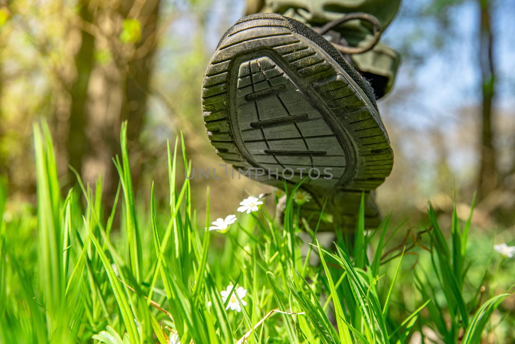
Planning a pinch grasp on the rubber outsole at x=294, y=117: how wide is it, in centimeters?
~9.7 centimeters.
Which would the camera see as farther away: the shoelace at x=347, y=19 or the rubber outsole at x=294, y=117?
The shoelace.
